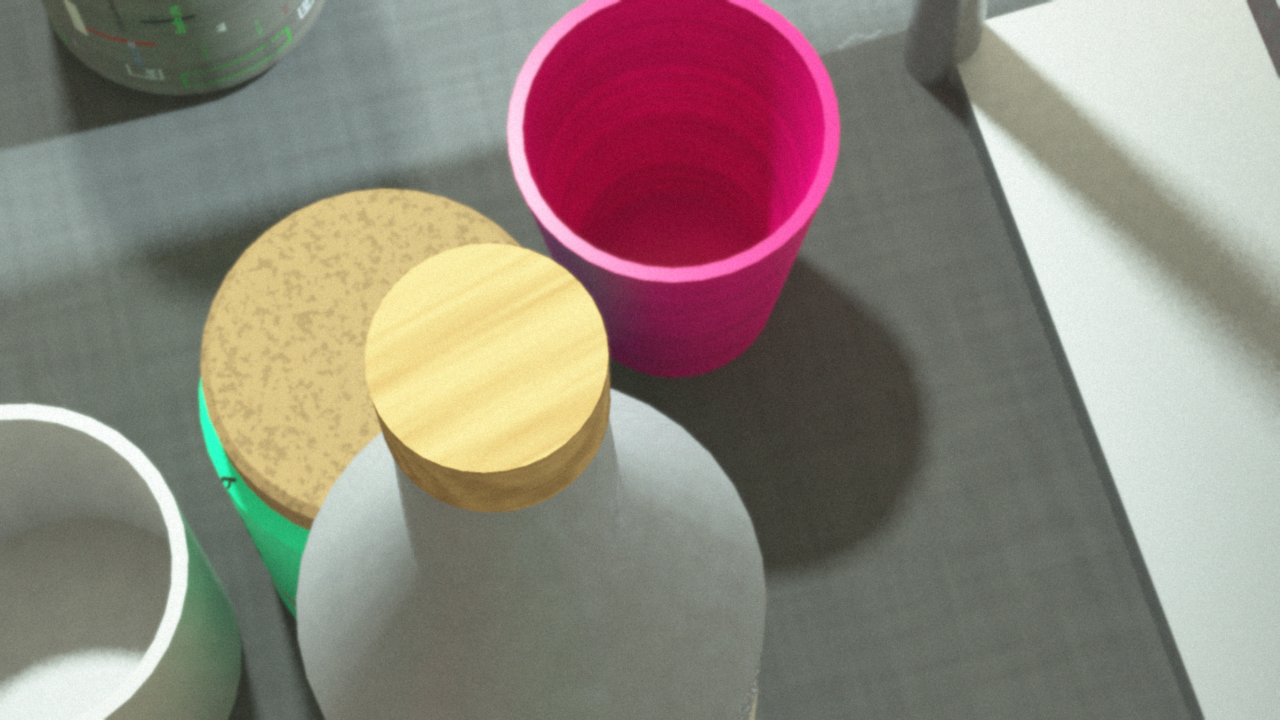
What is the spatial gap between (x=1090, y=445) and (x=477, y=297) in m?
0.331

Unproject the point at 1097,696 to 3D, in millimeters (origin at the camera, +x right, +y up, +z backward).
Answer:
(104, -76, -639)

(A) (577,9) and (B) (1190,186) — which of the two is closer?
(A) (577,9)

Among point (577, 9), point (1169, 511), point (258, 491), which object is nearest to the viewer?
point (258, 491)

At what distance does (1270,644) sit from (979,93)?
0.148 m

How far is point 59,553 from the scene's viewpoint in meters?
0.649

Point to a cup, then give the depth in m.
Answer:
[675,168], 0.667 m

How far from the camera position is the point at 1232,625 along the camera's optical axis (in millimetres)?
631

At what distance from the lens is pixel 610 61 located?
2.034ft

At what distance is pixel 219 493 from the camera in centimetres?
65.8

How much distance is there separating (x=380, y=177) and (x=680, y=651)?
0.914ft

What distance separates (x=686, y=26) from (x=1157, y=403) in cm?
14.1

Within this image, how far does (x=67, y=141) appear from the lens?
0.689 meters

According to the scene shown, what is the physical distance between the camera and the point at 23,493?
63.0 cm

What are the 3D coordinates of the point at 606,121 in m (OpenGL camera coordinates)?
(-0.008, 0.054, -0.640)

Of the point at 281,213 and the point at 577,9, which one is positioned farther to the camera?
the point at 281,213

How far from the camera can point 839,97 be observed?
69.0cm

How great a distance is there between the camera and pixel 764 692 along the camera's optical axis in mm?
640
